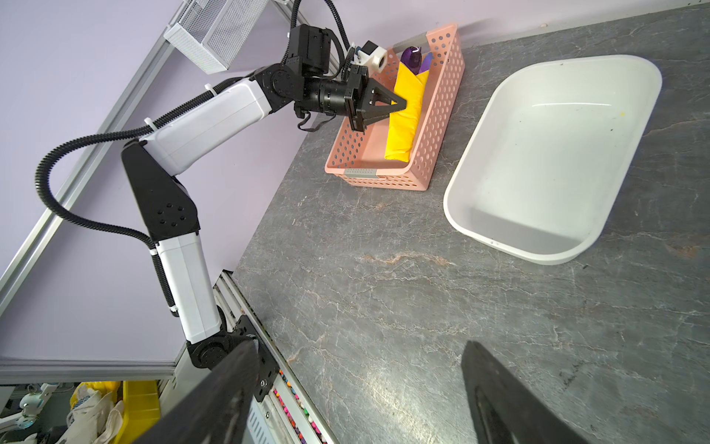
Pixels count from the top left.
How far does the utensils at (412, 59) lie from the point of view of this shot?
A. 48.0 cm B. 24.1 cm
A. 48.0 cm
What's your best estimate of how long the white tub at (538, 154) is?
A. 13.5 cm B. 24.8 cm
B. 24.8 cm
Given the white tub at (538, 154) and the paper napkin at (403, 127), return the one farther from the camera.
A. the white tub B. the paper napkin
B. the paper napkin
